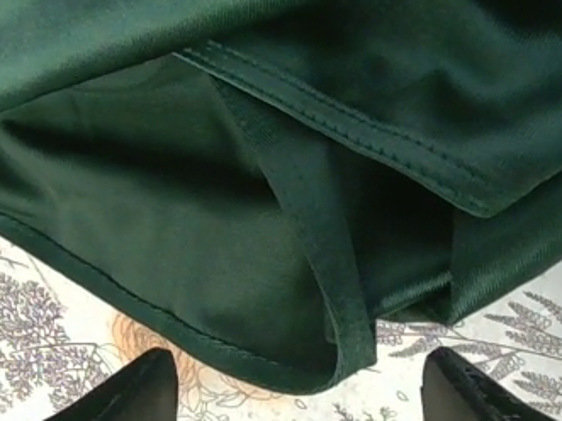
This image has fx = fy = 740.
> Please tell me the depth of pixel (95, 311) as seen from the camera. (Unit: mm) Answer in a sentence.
Pixel (95, 311) sits 279 mm from the camera.
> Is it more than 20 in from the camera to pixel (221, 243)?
No.
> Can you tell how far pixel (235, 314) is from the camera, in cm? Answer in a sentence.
In camera coordinates, pixel (235, 314) has a depth of 22.3 cm.
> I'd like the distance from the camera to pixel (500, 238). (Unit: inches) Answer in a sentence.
Measured from the camera, pixel (500, 238) is 6.7 in away.
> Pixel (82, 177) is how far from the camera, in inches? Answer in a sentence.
The estimated depth of pixel (82, 177) from the camera is 9.7 in.
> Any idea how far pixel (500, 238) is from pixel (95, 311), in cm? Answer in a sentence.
In the real scene, pixel (500, 238) and pixel (95, 311) are separated by 16.6 cm, point to point.
